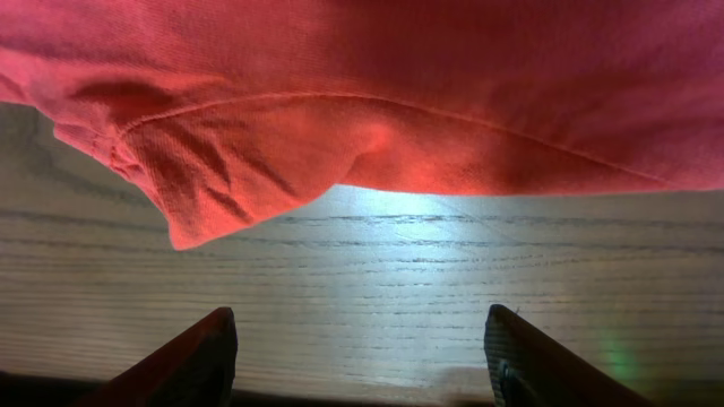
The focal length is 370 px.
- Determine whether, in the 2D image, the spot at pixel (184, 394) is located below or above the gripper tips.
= below
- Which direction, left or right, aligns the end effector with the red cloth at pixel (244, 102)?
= left
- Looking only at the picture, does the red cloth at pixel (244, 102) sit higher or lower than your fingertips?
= higher
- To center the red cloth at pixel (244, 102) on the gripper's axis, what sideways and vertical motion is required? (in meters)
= left by 0.033 and up by 0.053
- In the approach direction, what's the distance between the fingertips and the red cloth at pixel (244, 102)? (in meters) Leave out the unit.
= 0.037
